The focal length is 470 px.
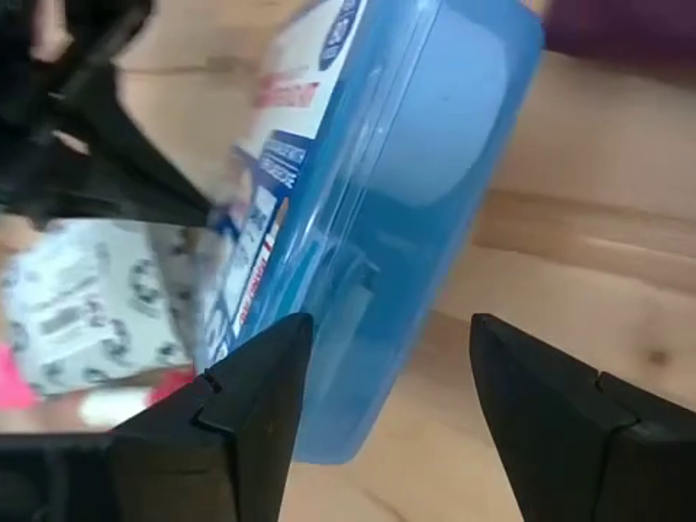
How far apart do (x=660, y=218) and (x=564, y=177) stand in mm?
33

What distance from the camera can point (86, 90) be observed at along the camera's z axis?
0.654 feet

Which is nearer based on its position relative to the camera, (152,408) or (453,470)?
(152,408)

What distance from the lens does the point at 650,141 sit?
0.15 metres

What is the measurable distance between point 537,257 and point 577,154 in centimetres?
3.8

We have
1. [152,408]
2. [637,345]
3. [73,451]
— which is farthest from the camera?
[637,345]

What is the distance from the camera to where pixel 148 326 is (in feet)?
0.84

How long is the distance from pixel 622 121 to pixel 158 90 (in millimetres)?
309

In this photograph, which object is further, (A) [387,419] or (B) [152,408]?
(A) [387,419]

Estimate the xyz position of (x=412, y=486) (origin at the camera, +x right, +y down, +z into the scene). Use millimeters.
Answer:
(25, 87, 180)

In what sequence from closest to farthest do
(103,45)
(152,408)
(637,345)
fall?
(152,408) < (637,345) < (103,45)

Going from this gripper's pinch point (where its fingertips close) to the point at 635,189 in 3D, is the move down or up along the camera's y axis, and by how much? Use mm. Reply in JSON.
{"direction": "up", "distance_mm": 42}

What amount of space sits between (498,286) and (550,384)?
102mm

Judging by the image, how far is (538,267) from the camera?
0.537ft

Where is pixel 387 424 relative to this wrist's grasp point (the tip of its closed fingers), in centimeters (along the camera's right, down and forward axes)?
(0.5, 4.7, 8.2)

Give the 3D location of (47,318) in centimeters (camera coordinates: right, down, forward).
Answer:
(-19.3, 3.7, 30.3)

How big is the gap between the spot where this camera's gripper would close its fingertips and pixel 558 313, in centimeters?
7.6

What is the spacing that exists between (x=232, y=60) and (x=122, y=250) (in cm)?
13.7

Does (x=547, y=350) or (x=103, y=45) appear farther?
(x=103, y=45)

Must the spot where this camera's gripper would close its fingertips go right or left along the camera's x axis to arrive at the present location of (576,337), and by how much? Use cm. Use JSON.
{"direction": "right", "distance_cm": 6.3}

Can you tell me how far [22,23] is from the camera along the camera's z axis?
6.39 inches

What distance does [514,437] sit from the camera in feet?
0.28

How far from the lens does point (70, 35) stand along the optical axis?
17.8 cm

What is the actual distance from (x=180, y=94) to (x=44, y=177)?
0.492 feet

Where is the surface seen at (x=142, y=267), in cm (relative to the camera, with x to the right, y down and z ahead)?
(-11.3, 0.4, 26.0)

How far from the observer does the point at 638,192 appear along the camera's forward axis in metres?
0.15

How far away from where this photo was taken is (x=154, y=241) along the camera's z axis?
0.26 metres
